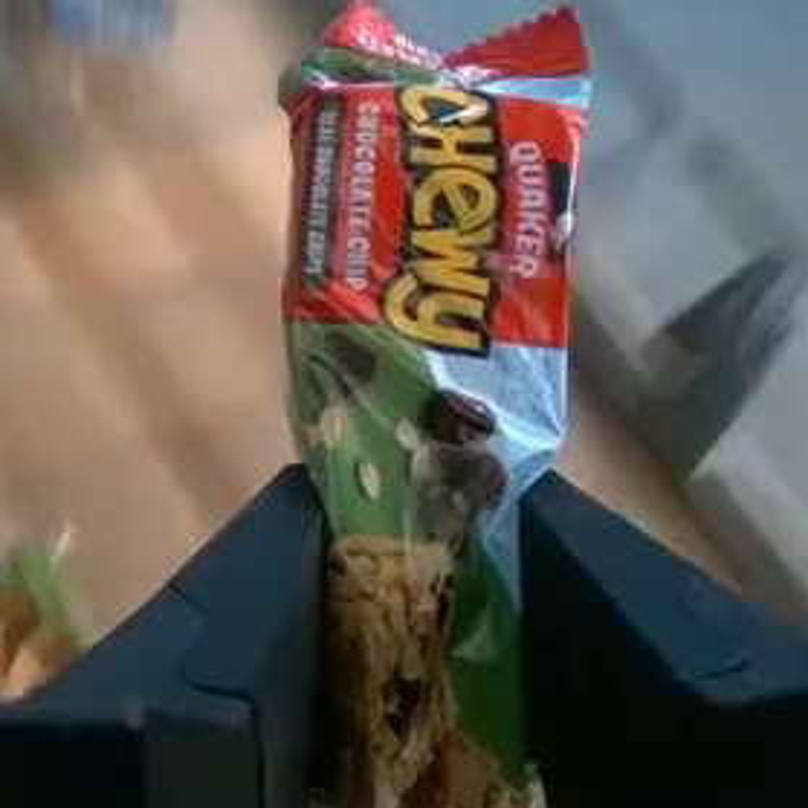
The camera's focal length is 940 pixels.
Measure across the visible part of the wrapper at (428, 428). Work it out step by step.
True span: about 2.7 cm
Edge pixels: (296, 428), (563, 428)
Apparent span = 563 - 296 = 267 px
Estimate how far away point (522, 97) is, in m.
0.110
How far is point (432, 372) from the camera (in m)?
0.097
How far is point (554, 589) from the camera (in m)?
0.080
